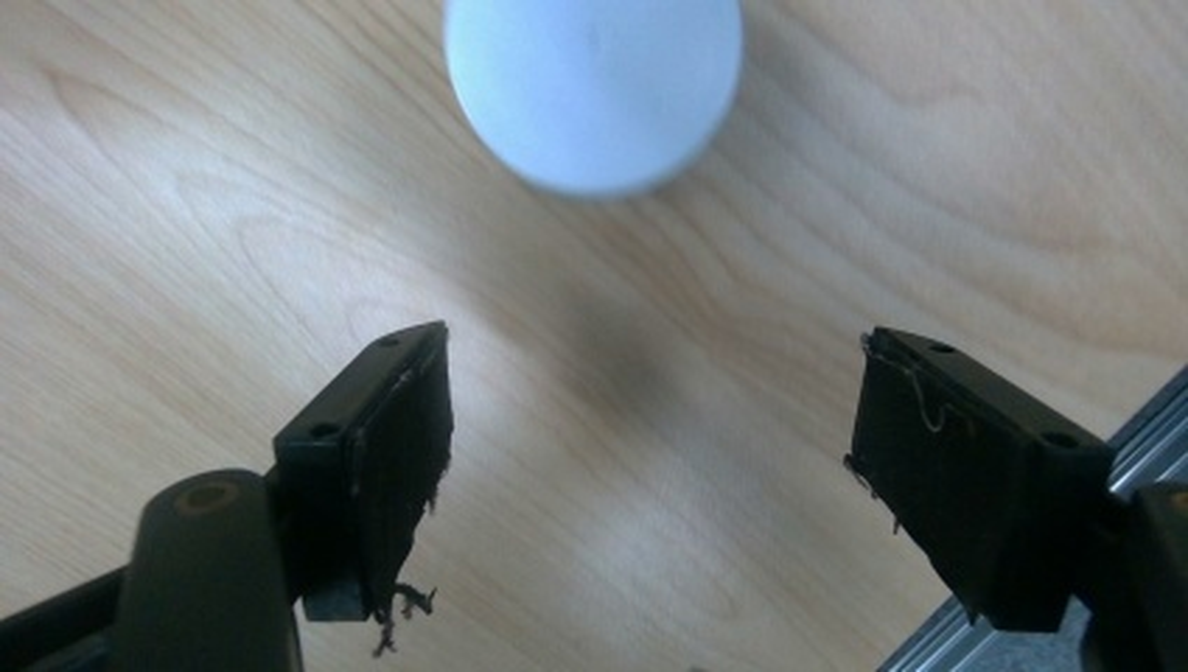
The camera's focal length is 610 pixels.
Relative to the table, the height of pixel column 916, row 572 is 0.0 cm.
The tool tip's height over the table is 3.1 cm.
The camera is 13.9 cm above the table.
